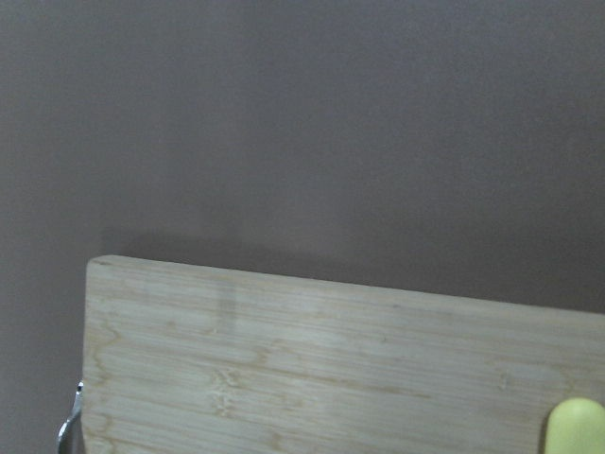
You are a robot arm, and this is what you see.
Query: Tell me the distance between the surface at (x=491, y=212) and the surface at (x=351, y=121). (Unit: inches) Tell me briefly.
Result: Roughly 2.8 inches in a straight line.
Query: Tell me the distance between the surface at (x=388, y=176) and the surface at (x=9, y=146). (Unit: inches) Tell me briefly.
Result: Roughly 7.9 inches in a straight line.
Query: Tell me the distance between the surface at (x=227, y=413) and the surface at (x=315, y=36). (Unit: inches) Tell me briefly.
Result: Roughly 6.9 inches in a straight line.
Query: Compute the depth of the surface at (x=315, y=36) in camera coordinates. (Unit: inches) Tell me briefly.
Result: Somewhere near 7.7 inches.
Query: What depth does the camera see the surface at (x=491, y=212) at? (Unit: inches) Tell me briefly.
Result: 7.2 inches or so.
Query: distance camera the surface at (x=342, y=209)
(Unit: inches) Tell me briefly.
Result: About 7.8 inches.
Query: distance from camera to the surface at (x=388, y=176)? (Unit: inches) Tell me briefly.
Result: 7.6 inches from the camera.
